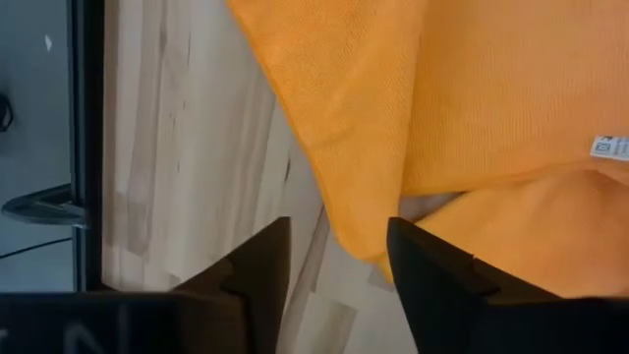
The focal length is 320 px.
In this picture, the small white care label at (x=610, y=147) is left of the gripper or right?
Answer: Right
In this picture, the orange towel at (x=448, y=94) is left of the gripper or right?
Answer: Right
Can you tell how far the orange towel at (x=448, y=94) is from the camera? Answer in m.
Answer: 0.216 meters
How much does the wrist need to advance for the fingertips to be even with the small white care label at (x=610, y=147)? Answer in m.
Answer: 0.082 meters
